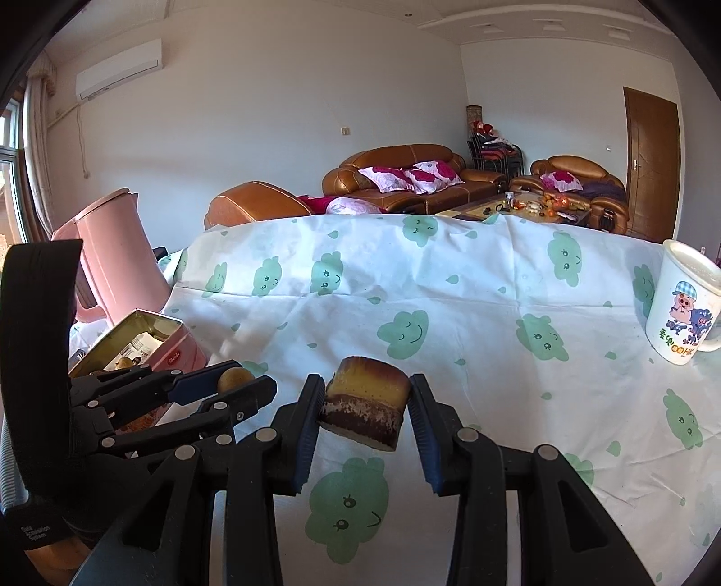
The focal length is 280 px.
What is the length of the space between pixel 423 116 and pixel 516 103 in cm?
154.5

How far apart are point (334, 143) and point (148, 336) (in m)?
2.772

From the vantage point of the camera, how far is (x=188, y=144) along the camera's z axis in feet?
5.362

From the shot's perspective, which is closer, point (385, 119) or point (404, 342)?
point (404, 342)

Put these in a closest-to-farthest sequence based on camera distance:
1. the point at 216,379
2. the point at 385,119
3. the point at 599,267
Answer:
the point at 216,379 → the point at 599,267 → the point at 385,119

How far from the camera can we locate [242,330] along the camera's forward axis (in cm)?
28.1

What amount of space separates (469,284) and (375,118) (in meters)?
3.137

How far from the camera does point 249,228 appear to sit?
0.405 m

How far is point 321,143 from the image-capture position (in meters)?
2.367

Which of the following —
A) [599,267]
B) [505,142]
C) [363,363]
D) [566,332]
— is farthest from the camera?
[505,142]

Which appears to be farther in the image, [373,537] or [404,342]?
[404,342]

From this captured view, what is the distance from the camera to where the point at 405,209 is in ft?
6.765

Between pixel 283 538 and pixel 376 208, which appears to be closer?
pixel 283 538

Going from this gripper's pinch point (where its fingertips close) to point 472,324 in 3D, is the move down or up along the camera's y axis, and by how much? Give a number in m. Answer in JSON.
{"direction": "up", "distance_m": 0.024}

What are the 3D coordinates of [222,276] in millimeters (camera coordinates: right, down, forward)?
(-214, -52, 378)

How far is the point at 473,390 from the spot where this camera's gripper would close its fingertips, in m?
0.091

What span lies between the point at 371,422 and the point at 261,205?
4.294ft

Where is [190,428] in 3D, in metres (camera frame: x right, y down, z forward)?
(-0.073, 0.050, 0.092)

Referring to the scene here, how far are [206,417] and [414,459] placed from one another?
115 millimetres

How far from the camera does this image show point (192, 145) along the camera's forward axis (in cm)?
166.3

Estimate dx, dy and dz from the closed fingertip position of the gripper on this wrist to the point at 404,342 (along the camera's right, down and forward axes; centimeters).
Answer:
(3.3, -0.9, 10.4)

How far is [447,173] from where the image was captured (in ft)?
8.709

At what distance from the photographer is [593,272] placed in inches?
8.93

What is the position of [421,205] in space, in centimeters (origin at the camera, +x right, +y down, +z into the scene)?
(47.9, -87.6, 215.6)

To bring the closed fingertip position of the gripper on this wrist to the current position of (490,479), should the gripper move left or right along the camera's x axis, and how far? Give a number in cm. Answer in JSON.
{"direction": "right", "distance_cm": 3.1}

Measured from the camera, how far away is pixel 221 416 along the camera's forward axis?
4.18 inches

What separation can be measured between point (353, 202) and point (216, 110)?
5.452 ft
